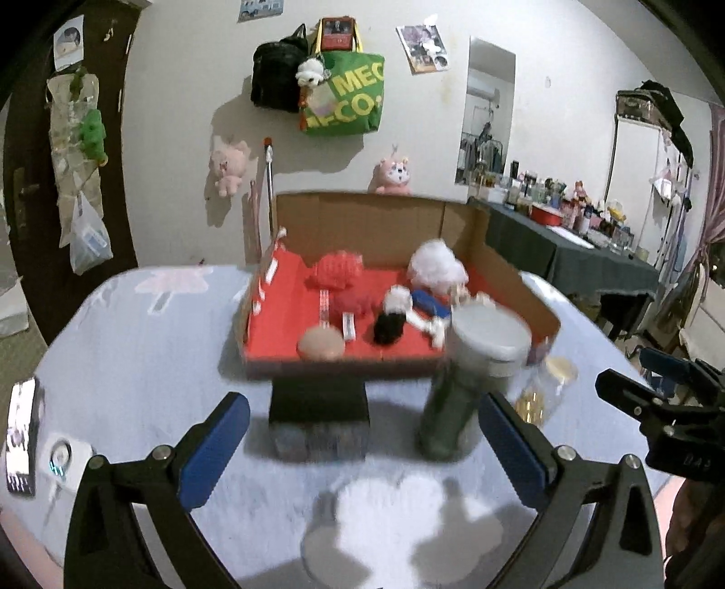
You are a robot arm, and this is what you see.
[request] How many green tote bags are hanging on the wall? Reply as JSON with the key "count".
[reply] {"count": 1}
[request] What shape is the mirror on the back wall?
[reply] Tall rectangle
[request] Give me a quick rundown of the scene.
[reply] A pale table in a lived-in room holds an open box with a red interior and soft items inside, with a few containers in front of it. Bags, plush toys and a mirror are on the white wall behind. Black gripper parts with blue pads come in from the bottom of the view.
[request] Looking at this photo, what's the depth of the white fluffy toy at (437, 265)? Reply in plain English.
[reply] The image puts the white fluffy toy at (437, 265) at a depth of 41.6 cm.
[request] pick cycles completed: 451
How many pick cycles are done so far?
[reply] 451 pick cycles have been completed.
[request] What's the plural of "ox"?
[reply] Oxen
